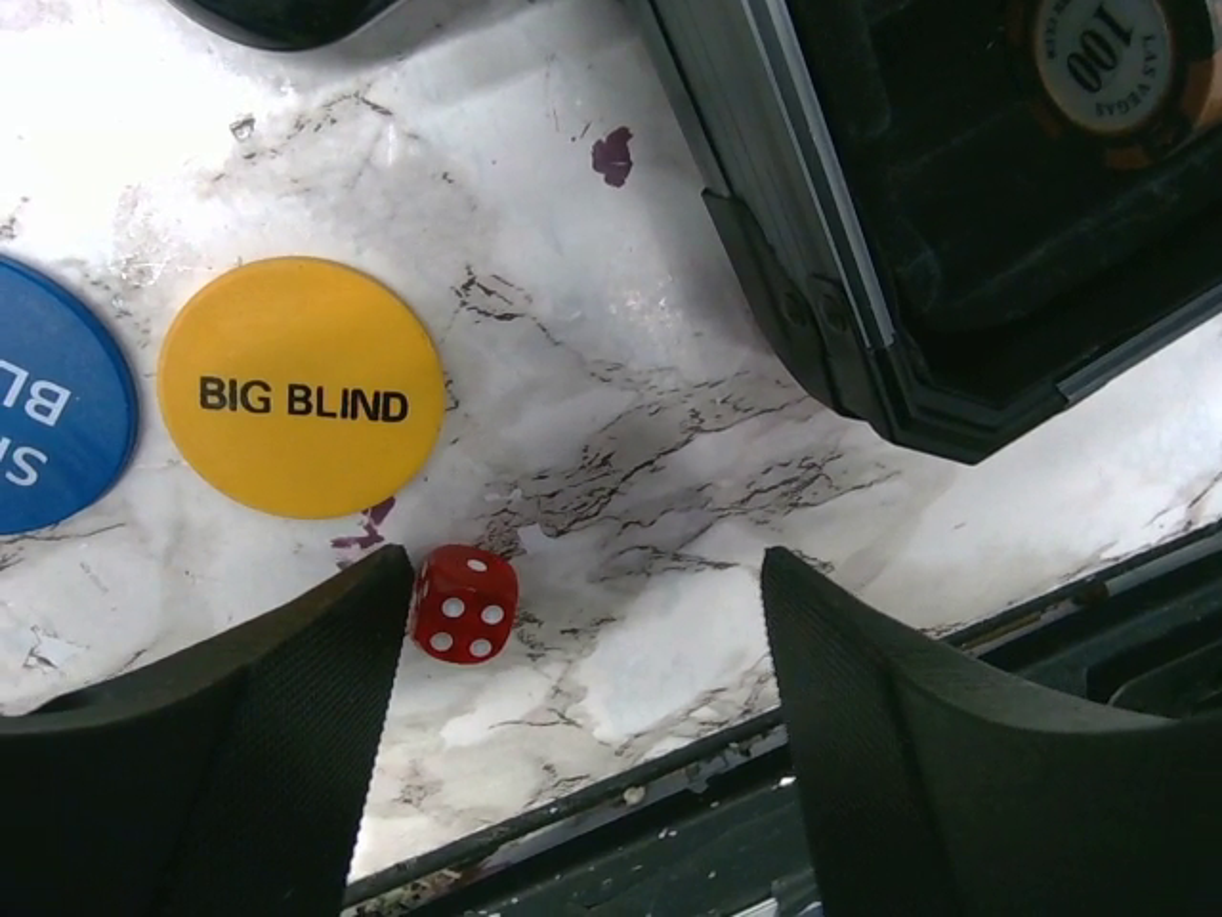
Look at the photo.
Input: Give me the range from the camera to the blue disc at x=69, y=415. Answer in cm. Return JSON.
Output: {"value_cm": 12.4}
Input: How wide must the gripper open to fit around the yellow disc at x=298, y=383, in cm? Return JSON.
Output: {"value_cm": 4.7}
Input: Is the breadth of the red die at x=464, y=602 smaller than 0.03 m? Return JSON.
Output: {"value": true}
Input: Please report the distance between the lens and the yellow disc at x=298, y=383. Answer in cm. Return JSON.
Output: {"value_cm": 13.1}
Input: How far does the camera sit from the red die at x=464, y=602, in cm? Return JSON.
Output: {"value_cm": 14.3}
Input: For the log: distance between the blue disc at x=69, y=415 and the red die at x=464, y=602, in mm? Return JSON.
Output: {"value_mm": 74}
